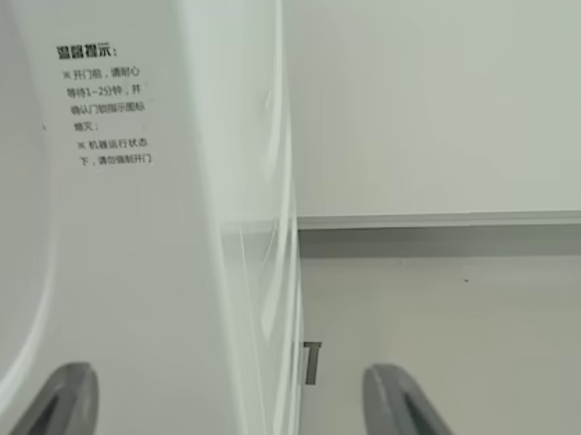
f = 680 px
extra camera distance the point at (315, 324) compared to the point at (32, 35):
60.9cm
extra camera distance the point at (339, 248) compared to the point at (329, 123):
15.7cm
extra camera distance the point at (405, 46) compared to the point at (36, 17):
57.8cm
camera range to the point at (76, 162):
25.9cm
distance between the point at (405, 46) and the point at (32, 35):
62.3cm
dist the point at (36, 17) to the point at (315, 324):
65.2cm
